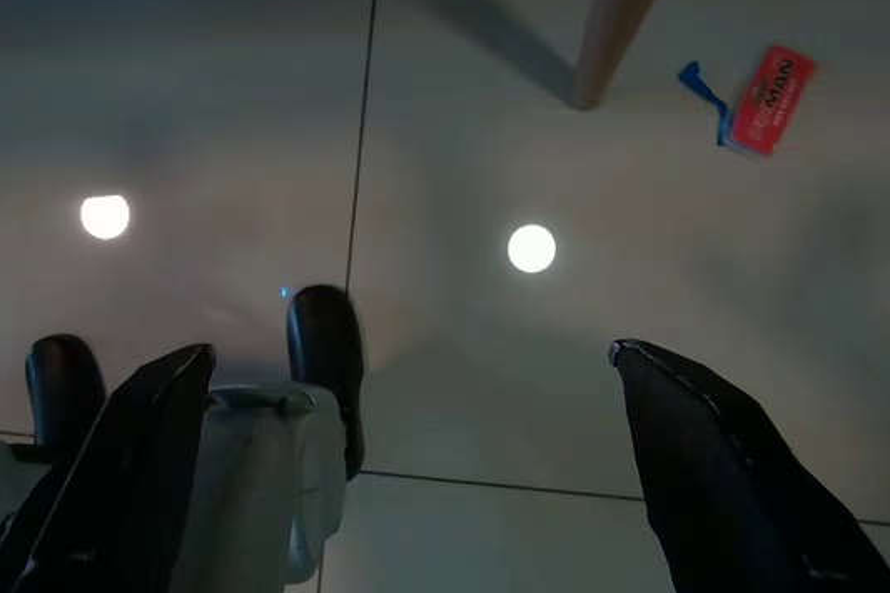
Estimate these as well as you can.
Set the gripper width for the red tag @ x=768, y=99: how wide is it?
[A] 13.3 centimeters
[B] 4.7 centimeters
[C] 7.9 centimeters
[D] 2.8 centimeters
B
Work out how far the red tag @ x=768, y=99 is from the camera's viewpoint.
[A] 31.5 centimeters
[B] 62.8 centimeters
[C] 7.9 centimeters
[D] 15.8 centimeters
B
